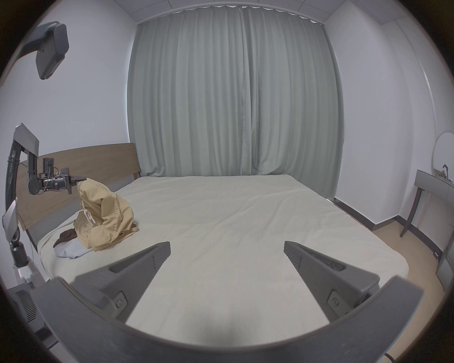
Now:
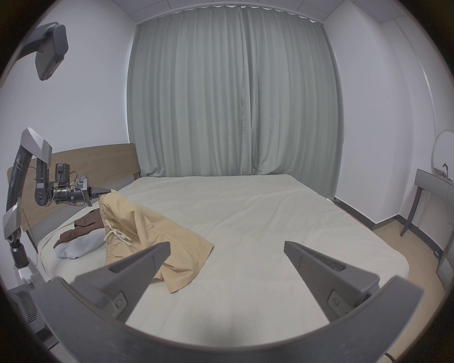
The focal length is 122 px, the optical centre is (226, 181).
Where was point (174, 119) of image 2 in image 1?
[174, 119]
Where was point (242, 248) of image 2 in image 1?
[241, 248]
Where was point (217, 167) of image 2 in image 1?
[218, 167]
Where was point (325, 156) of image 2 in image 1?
[325, 156]
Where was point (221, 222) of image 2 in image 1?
[221, 222]
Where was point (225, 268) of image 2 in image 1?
[225, 268]
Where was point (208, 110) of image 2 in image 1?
[208, 110]
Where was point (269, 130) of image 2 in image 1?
[269, 131]
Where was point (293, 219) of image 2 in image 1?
[292, 219]
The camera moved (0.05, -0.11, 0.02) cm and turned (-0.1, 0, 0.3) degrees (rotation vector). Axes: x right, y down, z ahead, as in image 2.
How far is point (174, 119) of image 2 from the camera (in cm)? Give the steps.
Same point in image 1: (174, 119)
Lens distortion: too large to triangulate
Depth by eye ≈ 129.4 cm
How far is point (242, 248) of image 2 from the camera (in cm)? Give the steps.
Same point in image 1: (241, 248)
Lens distortion: too large to triangulate
Depth by eye ≈ 42.1 cm
